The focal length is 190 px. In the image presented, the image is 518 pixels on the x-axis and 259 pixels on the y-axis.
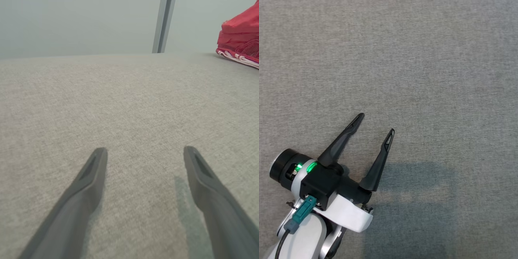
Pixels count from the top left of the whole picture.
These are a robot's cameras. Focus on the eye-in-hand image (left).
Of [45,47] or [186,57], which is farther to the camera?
[45,47]

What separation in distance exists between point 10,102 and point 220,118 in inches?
7.05

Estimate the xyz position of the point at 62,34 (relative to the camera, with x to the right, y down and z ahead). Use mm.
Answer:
(-182, -260, 556)

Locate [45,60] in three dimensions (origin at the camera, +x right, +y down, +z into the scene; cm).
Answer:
(-10.3, -8.4, 25.1)

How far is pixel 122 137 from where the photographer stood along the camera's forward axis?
0.457 feet

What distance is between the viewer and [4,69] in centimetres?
21.6

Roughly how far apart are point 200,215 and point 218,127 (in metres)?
0.090

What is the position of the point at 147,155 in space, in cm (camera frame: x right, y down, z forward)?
(1.2, 1.8, 12.7)

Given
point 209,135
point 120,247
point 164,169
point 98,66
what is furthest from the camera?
point 98,66

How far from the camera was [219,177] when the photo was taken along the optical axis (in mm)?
118

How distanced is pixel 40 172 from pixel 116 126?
6.1 cm

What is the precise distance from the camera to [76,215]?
0.069m

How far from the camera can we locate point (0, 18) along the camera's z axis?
1.562 feet

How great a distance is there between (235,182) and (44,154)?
0.119 metres

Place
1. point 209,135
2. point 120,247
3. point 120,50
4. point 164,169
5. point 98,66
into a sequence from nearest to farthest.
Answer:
point 120,247, point 164,169, point 209,135, point 98,66, point 120,50

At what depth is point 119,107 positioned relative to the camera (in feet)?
0.562

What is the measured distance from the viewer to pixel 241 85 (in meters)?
0.253

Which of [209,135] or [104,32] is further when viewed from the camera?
[104,32]

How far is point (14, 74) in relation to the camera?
20.9cm

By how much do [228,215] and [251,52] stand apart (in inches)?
16.39

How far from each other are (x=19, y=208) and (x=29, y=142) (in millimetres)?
47

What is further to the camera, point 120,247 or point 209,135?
point 209,135

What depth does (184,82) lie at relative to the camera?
23.3 cm
